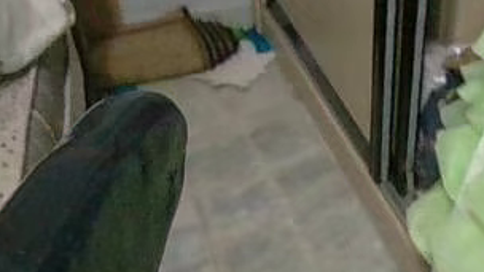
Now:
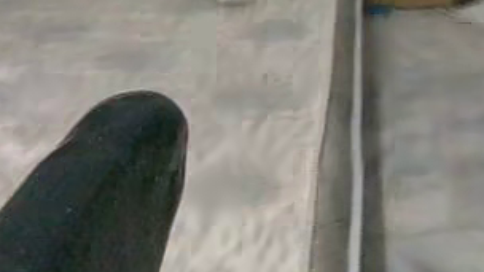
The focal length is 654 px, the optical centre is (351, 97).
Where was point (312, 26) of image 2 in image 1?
out of view
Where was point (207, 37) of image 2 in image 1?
out of view
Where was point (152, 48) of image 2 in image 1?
out of view
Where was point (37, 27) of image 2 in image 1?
out of view
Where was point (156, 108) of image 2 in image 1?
on the gripper
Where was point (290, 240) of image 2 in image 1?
out of view
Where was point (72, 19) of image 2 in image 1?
out of view
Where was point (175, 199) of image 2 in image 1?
on the gripper
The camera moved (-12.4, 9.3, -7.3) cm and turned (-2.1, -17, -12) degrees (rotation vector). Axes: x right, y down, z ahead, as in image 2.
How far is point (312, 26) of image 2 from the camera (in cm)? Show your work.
Match in image 1: out of view, so can't triangulate
Estimated depth: about 88.2 cm
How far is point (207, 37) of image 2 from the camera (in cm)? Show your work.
Match in image 1: out of view, so can't triangulate
Estimated depth: about 85.3 cm
